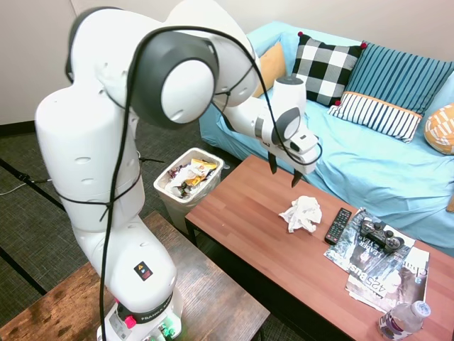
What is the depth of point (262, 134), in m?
0.66
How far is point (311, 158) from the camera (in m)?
0.75
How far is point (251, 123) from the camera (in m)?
0.67
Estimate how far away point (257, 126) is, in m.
0.66
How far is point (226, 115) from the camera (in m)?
0.68
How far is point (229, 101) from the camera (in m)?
0.48
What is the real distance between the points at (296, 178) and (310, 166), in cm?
9.0
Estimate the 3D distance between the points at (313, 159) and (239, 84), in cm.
39.9
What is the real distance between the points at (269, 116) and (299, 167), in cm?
22.0
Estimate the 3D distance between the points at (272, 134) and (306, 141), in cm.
14.0
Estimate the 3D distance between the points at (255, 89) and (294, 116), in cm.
20.6
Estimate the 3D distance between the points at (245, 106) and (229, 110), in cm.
4.6
